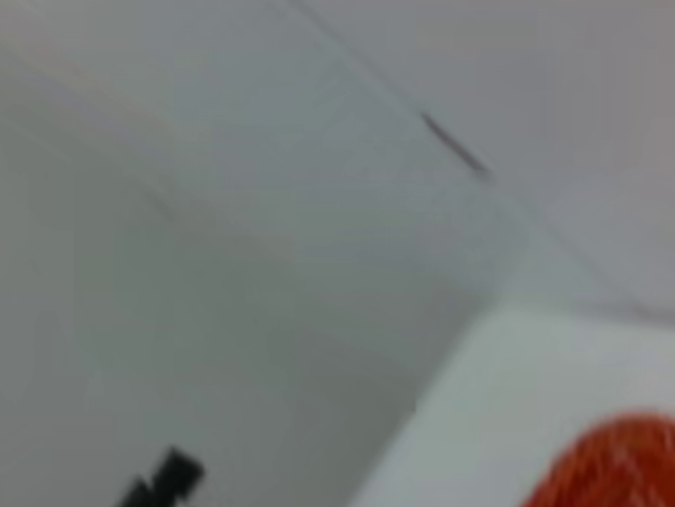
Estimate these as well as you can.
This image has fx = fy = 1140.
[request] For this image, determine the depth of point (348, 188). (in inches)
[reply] Somewhere near 28.4 inches.
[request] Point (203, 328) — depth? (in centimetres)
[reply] Estimated at 118.9 centimetres.
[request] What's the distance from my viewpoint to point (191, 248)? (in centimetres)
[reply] I'd say 116.9 centimetres.
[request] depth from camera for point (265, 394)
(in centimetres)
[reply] Looks like 122.5 centimetres.
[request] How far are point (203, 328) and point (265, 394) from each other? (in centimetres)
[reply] I'd say 10.3 centimetres.
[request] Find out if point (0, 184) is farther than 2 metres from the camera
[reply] No.
